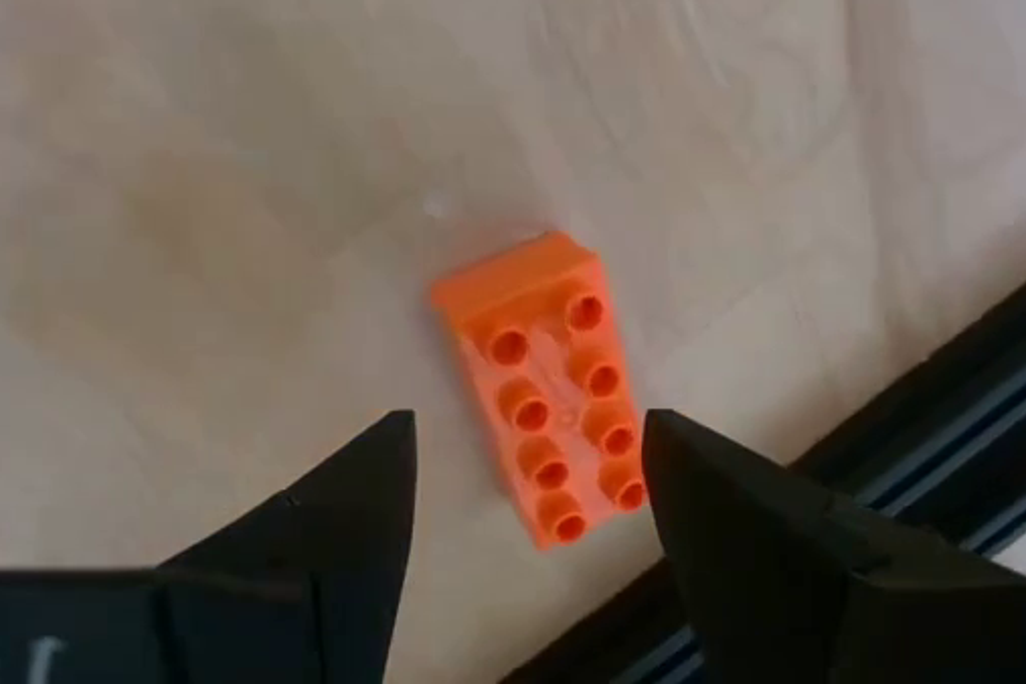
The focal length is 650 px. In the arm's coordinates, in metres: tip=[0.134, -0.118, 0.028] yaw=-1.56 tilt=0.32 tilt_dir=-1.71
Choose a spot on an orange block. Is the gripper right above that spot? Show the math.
Orange block: at (549, 411)
Where the gripper would land: (480, 367)
Gap right in the picture ≈ 0.014 m
Gap up in the picture ≈ -0.010 m
Picture right, in the arm's axes = (cos(yaw), sin(yaw)) = (cos(-1.56), sin(-1.56)) = (0.011, -1.000)
Picture up, in the arm's axes = (-sin(yaw), cos(yaw)) = (1.000, 0.011)
Move = gap right × picture right + gap up × picture up = 0.014 × (0.011, -1.000) + (-0.010) × (1.000, 0.011) = (-0.010, -0.014) m
Goal = tip + move = (0.134, -0.118) + (-0.010, -0.014) = (0.124, -0.132) m
Distance to move = √((-0.010)² + (-0.014)²) = 0.017 m
Lined up (within 0.02 m)? 0.017 < 0.02, so yes
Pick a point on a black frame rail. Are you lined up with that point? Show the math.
Black frame rail: at (950, 502)
Where the gripper would land: (480, 367)
Gap right in the picture ≈ 0.156 m
Gap up in the picture ≈ -0.071 m
Picture right, in the arm's axes = (cos(yaw), sin(yaw)) = (cos(-1.56), sin(-1.56)) = (0.011, -1.000)
Picture up, in the arm's axes = (-sin(yaw), cos(yaw)) = (1.000, 0.011)
Move = gap right × picture right + gap up × picture up = 0.156 × (0.011, -1.000) + (-0.071) × (1.000, 0.011) = (-0.069, -0.157) m
Goal = tip + move = (0.134, -0.118) + (-0.069, -0.157) = (0.065, -0.275) m
Distance to move = √((-0.069)² + (-0.157)²) = 0.171 m
Lined up (within 0.02 m)? 0.171 ≥ 0.02, so no
